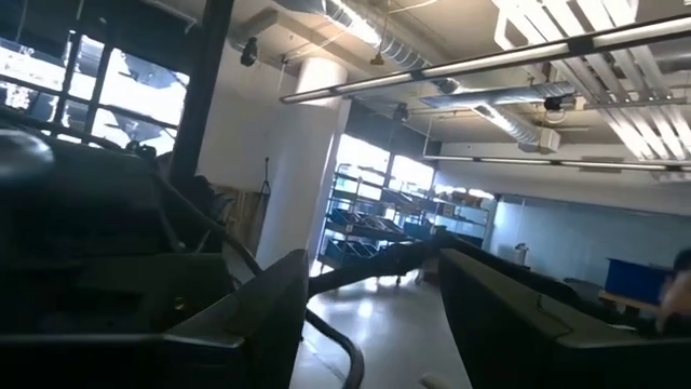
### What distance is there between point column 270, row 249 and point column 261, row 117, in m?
I'd say 1.720 metres.

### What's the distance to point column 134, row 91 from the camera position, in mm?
I'd say 3922 millimetres.

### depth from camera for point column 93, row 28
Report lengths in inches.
145.2 inches.

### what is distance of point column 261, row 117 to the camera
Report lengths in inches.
180.6 inches from the camera.

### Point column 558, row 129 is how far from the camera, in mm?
That's 4528 millimetres.

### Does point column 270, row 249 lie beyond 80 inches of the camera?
Yes.

